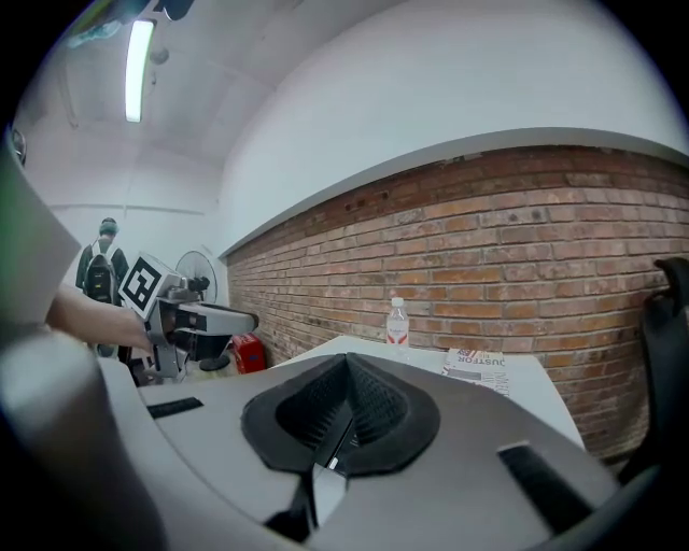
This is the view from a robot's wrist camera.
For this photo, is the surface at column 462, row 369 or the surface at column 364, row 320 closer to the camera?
surface at column 462, row 369
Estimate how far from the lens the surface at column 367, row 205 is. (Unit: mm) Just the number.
697
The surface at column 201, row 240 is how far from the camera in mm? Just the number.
2099
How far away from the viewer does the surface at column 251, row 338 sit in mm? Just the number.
1302
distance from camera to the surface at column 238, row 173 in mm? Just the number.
1462
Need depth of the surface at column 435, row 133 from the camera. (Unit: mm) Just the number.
374
